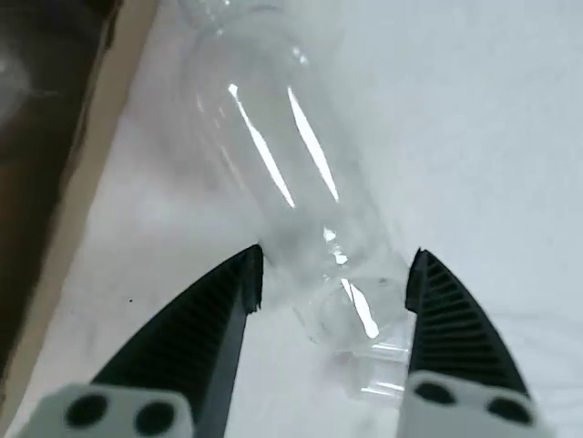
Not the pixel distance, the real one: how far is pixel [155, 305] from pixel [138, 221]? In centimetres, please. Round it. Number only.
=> 3
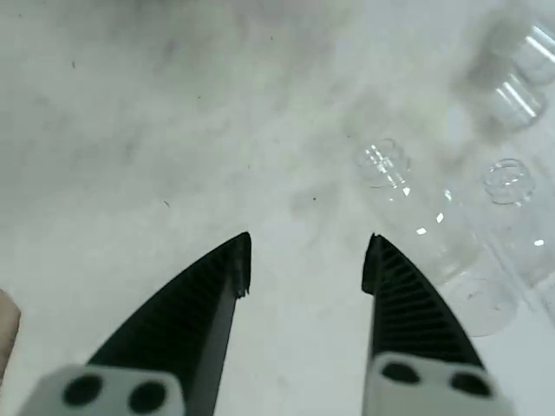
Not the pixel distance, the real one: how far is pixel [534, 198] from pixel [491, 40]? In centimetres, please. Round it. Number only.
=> 8
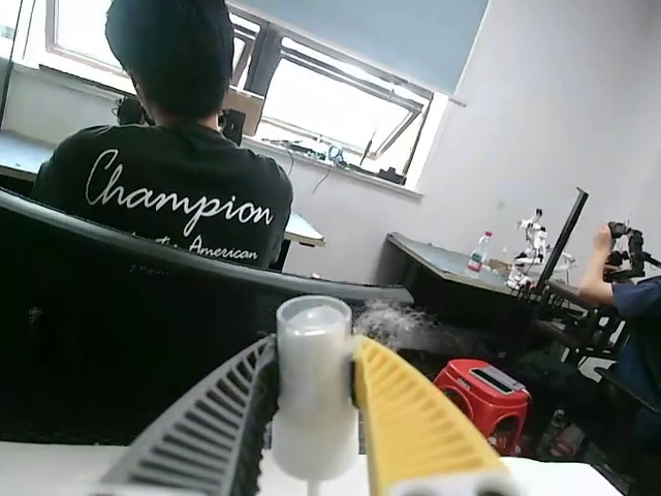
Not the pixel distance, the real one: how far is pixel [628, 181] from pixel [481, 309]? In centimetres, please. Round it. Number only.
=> 122
